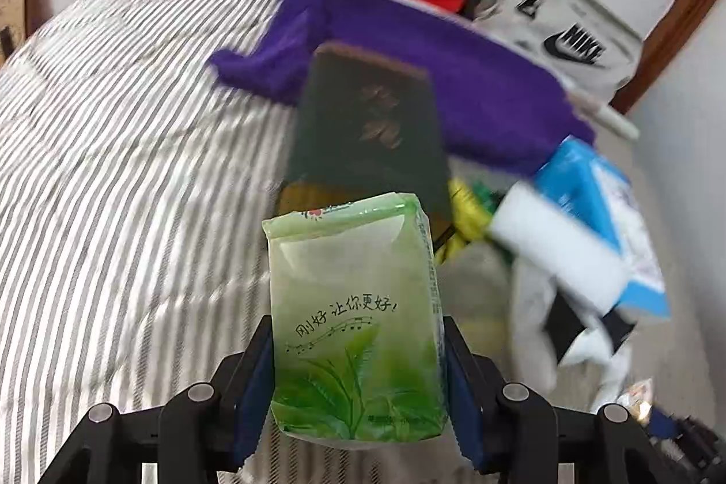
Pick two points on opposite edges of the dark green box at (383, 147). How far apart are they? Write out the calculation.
Real size ~ 7.6 cm
Endpoints: (293, 125), (449, 163)
Size in the image = sqrt((449 - 293)**2 + (163 - 125)**2) = 161 px
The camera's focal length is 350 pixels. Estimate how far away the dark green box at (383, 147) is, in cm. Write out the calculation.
Distance from the camera = focal length * real size / size in the image = 350 * 7.6 / 161 = 16.5 cm
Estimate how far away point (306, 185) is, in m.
0.135
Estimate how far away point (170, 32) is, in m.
0.255
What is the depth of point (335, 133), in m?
0.151
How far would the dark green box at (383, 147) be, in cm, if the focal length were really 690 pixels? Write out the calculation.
Distance from the camera = focal length * real size / size in the image = 690 * 7.6 / 161 = 32.6 cm
